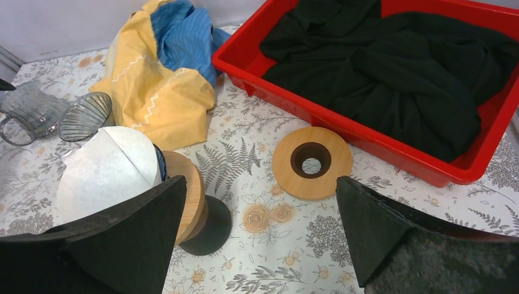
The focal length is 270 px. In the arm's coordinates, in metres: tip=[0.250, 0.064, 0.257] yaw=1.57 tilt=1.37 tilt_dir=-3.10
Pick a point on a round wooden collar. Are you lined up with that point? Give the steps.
Round wooden collar: at (180, 166)
Going straight down, the gripper lands at: (304, 247)
Offset right in the image ≈ -0.121 m
Offset up in the image ≈ 0.072 m
Image right, in the arm's axes = (cos(yaw), sin(yaw)) = (cos(1.57), sin(1.57)) = (0.001, 1.000)
Image up, in the arm's axes = (-sin(yaw), cos(yaw)) = (-1.000, 0.001)
Move = offset right * image right + offset up * image up = -0.121 * (0.001, 1.000) + 0.072 * (-1.000, 0.001) = (-0.072, -0.121) m
Target = tip + move = (0.250, 0.064) + (-0.072, -0.121) = (0.178, -0.057) m
Length of the move = sqrt((-0.072)^2 + (-0.121)^2) = 0.141 m
Lined up (within 0.02 m)? 0.141 >= 0.02, so no
